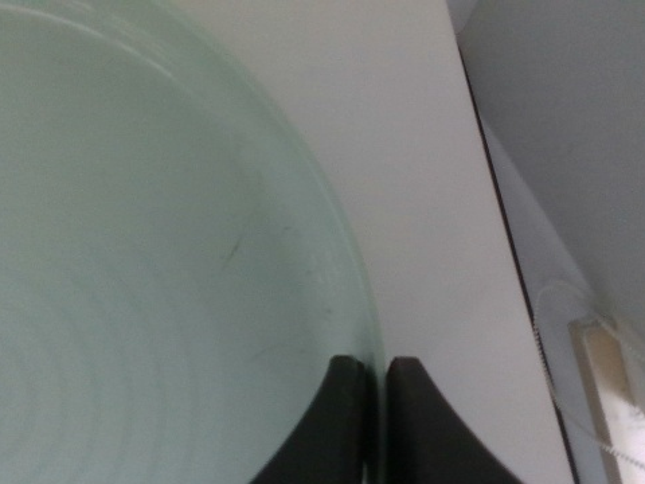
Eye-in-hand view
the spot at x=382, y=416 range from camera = 115 mm
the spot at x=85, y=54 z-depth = 130 mm
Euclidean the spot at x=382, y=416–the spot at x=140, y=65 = 88 mm
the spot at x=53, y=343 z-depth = 132 mm
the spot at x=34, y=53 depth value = 130 mm
